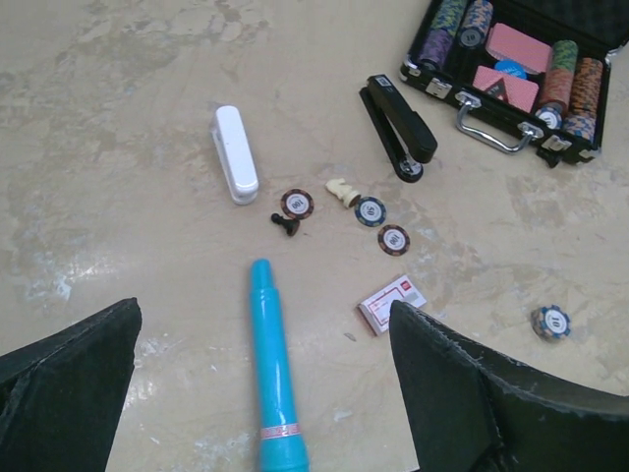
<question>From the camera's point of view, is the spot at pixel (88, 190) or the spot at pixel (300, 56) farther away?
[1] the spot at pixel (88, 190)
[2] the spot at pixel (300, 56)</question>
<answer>2</answer>
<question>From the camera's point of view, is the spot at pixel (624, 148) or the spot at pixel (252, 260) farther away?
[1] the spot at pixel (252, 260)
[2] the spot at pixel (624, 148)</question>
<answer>2</answer>
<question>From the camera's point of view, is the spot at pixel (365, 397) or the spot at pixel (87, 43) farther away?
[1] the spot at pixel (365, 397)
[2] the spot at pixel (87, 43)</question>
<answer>2</answer>
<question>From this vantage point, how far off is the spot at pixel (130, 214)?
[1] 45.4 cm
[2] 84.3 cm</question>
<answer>1</answer>
